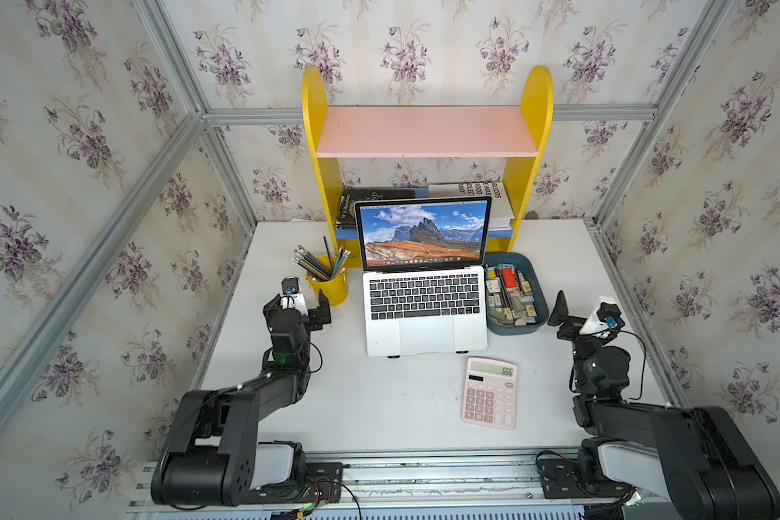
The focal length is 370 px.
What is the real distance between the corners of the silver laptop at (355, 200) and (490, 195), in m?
0.295
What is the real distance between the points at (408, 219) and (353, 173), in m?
0.411
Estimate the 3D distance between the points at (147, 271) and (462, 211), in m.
0.698
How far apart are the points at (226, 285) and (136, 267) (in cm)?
35.4
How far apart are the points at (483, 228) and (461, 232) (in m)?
0.050
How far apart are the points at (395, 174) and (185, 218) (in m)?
0.589
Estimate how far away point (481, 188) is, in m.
1.066
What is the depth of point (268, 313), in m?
0.807
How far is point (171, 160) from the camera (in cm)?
81.0
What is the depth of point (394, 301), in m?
0.915
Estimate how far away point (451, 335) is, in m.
0.926
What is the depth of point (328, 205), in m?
0.911
